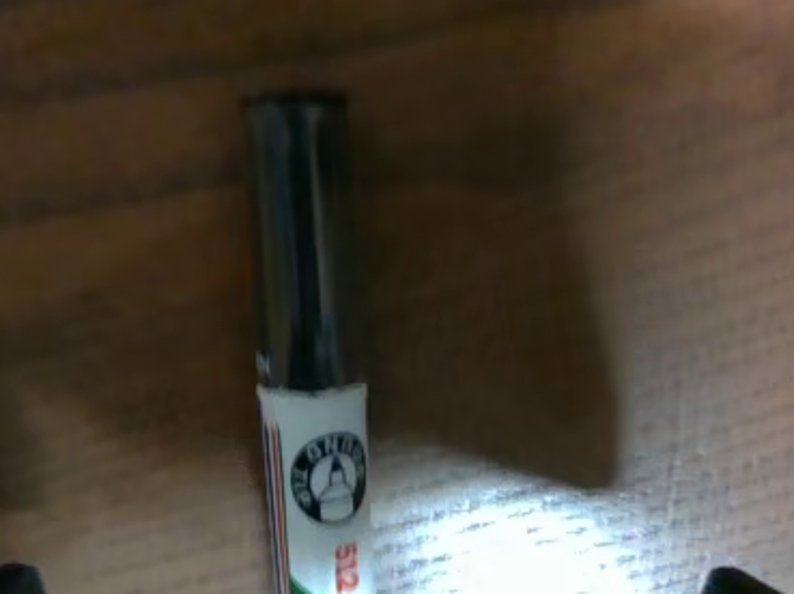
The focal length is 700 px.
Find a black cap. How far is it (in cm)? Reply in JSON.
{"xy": [300, 140], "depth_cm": 8.7}
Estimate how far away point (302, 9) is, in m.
0.094
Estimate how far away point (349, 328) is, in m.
0.092
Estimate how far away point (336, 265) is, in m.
0.091
